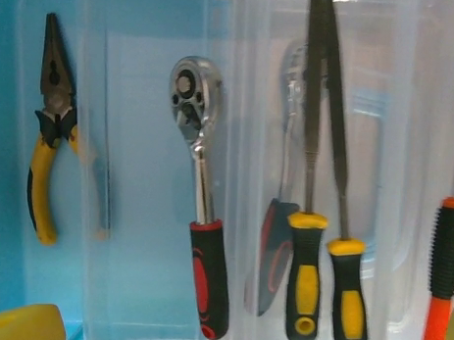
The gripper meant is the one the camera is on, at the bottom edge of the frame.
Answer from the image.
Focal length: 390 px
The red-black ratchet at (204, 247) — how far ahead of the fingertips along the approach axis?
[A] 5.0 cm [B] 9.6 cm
[B] 9.6 cm

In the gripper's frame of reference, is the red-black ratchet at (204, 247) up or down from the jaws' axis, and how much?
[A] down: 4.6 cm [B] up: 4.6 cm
[A] down: 4.6 cm

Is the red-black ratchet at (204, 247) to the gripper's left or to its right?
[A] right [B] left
[B] left

